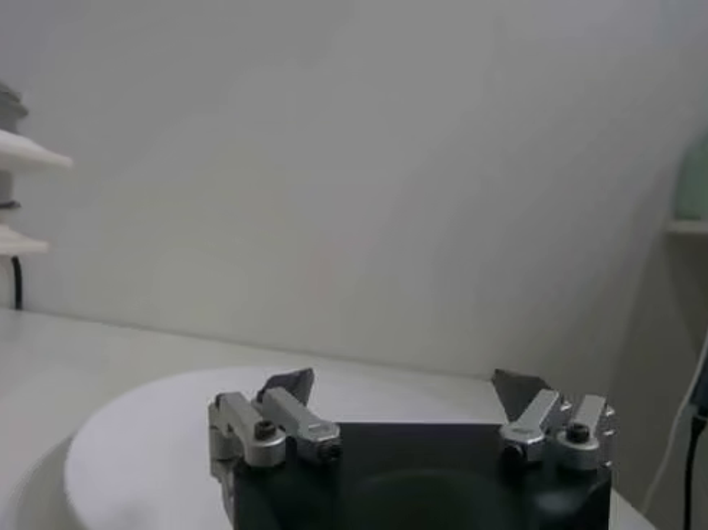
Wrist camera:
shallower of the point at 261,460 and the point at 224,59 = the point at 261,460
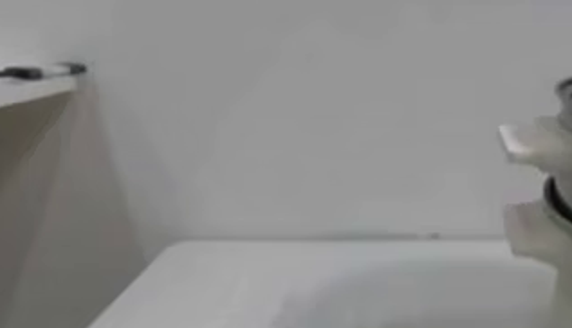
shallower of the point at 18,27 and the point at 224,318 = the point at 224,318
